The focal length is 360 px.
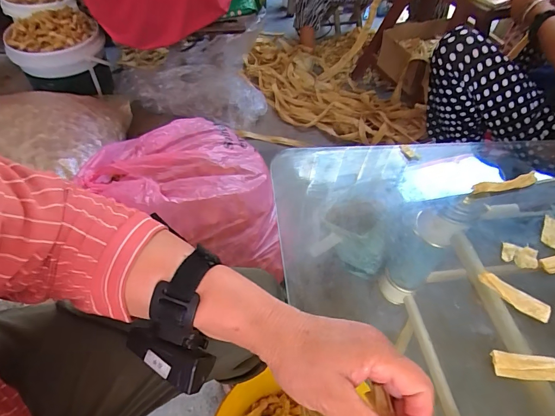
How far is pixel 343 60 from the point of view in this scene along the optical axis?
1.391 m

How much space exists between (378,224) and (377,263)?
18.9cm

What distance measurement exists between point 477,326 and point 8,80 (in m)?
1.663

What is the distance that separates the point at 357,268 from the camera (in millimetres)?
853

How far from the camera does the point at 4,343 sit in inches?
13.58

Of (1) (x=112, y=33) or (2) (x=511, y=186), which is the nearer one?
(2) (x=511, y=186)

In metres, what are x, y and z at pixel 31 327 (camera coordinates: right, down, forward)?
(-0.239, 0.116, 0.347)

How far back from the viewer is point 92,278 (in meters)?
0.269

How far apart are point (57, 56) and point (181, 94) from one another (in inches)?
13.40

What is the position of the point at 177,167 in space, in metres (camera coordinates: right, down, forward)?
(-0.217, -0.087, 0.774)

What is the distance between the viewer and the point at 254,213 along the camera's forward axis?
2.570 ft

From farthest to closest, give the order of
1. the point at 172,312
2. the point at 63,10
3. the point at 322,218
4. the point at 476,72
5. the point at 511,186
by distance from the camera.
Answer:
the point at 63,10
the point at 476,72
the point at 322,218
the point at 511,186
the point at 172,312

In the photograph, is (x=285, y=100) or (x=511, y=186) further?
(x=285, y=100)

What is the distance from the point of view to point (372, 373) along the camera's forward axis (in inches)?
9.19

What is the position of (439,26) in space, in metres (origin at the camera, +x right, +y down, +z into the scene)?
(0.554, -0.621, 1.228)

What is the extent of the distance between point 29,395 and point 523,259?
534 millimetres

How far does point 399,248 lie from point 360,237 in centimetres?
7.5

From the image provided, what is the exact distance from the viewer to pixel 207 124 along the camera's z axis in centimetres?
90.8

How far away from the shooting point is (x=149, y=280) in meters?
0.270

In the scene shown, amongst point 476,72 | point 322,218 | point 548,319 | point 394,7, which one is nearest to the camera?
point 548,319

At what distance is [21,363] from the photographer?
1.116 ft

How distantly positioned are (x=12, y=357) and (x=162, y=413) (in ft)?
1.383

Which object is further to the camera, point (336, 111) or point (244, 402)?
point (336, 111)
